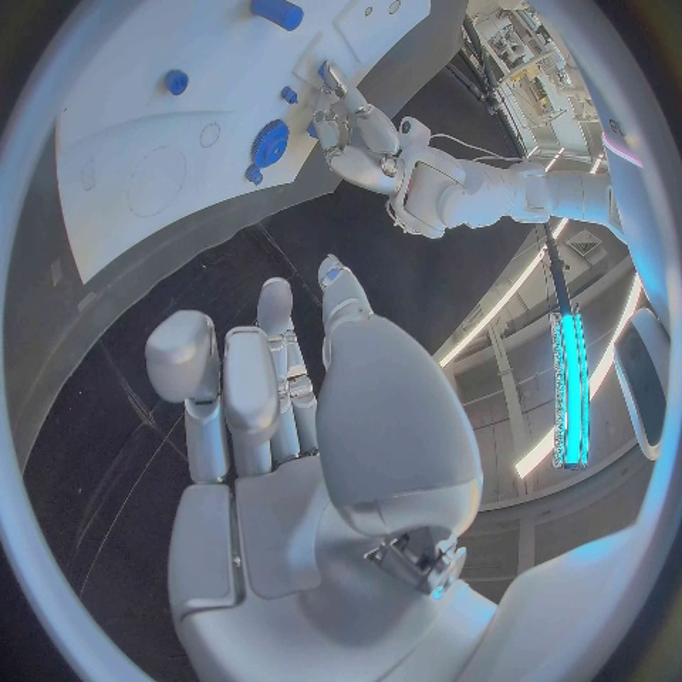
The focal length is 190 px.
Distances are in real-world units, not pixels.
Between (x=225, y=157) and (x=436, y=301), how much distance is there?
1215mm

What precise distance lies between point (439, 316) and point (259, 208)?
1.174m

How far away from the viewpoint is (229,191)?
21.3cm

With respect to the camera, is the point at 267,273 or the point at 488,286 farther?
the point at 488,286

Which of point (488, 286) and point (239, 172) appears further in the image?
point (488, 286)

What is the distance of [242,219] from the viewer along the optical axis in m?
0.309

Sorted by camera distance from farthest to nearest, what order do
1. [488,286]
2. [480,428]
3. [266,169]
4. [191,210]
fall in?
1. [480,428]
2. [488,286]
3. [266,169]
4. [191,210]

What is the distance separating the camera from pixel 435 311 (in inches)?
44.44

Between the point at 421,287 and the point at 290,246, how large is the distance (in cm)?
75.9

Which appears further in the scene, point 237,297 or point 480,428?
point 480,428

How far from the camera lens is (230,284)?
676 millimetres

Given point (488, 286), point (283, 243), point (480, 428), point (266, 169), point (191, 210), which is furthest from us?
point (480, 428)

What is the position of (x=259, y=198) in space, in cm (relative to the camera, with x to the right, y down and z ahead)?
(-14.0, -21.3, 30.5)

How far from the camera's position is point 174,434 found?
493 millimetres

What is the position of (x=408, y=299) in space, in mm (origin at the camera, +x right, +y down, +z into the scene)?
(443, -196, 1085)

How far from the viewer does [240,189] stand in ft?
0.769

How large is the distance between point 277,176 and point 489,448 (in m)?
2.715

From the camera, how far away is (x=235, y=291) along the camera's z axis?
68.3 centimetres

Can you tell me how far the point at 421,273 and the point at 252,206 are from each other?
0.972m

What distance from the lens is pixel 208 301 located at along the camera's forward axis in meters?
0.625

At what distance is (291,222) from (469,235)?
1.014 metres

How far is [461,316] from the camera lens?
3.741 ft

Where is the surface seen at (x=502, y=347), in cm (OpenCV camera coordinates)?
(212.9, 7.5, 187.6)
